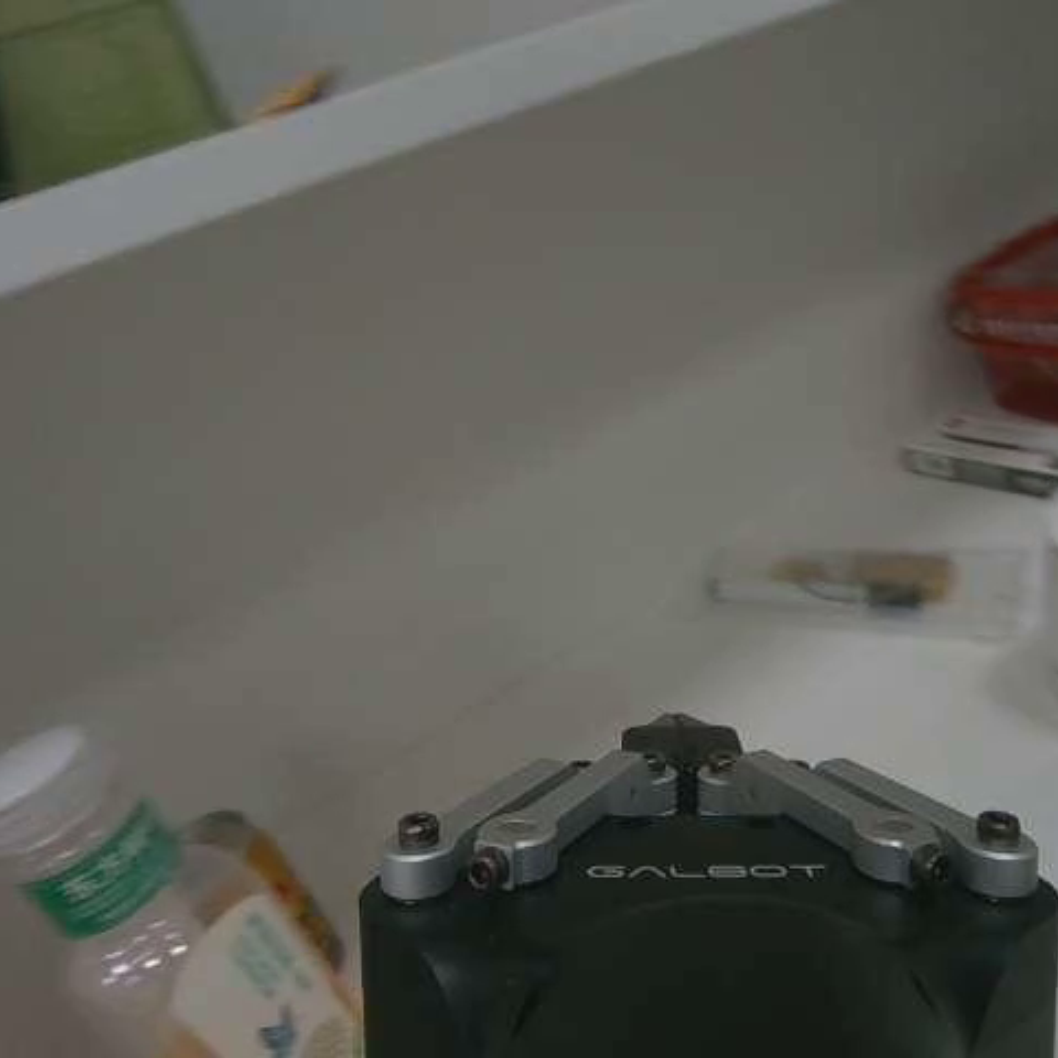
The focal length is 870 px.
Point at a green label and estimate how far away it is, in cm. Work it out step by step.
Location: (113, 882)
Edges: (91, 853), (134, 913)
Size in the image = sqrt((134 - 91)**2 + (913 - 853)**2) = 74 px
True size ~ 2.2 cm
Depth = focal length * true size / size in the image = 870 * 2.2 / 74 = 25.9 cm
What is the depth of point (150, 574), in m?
0.47
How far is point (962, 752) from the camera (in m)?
0.42
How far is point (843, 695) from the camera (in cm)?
48.4
